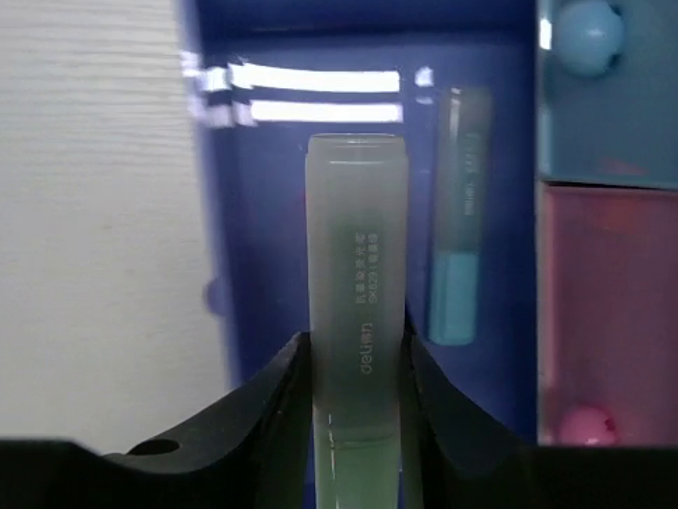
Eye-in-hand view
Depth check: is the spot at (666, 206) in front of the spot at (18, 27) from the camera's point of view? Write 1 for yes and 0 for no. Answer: 1
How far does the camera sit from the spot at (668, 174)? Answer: Approx. 0.116 metres.
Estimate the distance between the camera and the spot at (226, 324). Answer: Approx. 0.190 metres.
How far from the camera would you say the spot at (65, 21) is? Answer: Approx. 0.239 metres.
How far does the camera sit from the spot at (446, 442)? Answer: Approx. 0.075 metres.
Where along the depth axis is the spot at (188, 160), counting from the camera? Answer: Approx. 0.251 metres.
